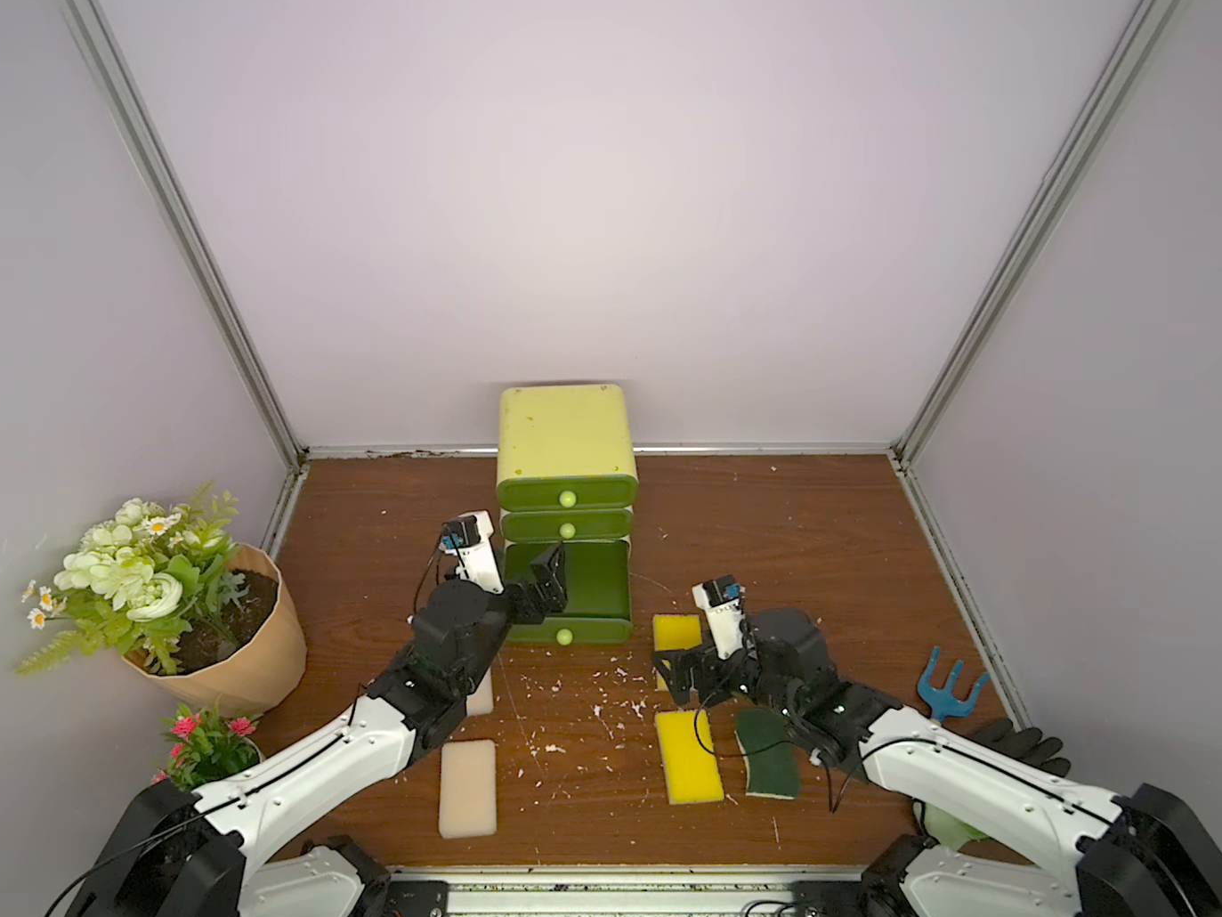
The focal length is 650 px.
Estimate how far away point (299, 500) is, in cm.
119.3
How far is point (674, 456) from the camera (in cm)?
126.4
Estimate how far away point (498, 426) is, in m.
0.981
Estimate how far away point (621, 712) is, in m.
0.908
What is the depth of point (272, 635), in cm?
79.3
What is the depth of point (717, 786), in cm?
83.0
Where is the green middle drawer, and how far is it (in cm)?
(524, 524), 97.0 cm
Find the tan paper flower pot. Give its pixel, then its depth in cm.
(246, 651), 78.0 cm
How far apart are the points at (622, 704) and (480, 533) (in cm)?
37.4
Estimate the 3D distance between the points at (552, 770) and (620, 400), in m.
0.545
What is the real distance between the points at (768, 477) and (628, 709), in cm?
53.1
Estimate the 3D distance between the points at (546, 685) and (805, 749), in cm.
40.5
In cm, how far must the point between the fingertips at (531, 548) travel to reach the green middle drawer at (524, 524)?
16.9
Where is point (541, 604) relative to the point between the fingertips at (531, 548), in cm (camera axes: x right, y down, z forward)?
1.5, 5.9, -7.7
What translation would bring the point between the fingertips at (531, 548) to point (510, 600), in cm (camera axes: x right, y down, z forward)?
-1.9, 5.2, -8.7
